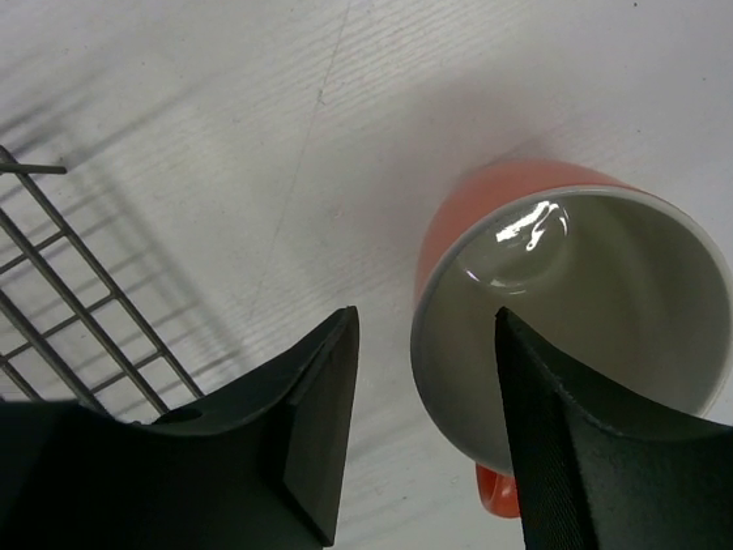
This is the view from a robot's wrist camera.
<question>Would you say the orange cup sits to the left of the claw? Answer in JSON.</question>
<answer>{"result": false}</answer>
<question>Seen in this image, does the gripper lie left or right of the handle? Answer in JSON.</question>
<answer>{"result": "left"}</answer>
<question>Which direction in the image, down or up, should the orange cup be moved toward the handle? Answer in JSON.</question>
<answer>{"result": "down"}</answer>
